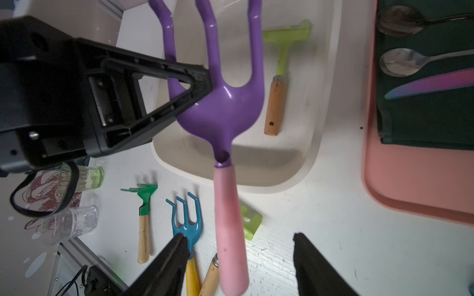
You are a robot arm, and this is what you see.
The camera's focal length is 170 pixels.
Homework: given the wrist camera view, must the robot's hand move up or down to point directly at the rake located at (225, 107)?
A. up
B. down
A.
Is my end effector aligned on the wooden handle located at (279, 76) inside 0.05 m?
A. No
B. Yes
A.
Camera-to-rake located at (225, 107) range?
A. 0.125 m
B. 0.176 m
A.
From the tips of the fingers, how far forward along the approach axis is the storage box located at (315, 143)?
A. 0.098 m
B. 0.051 m
A.
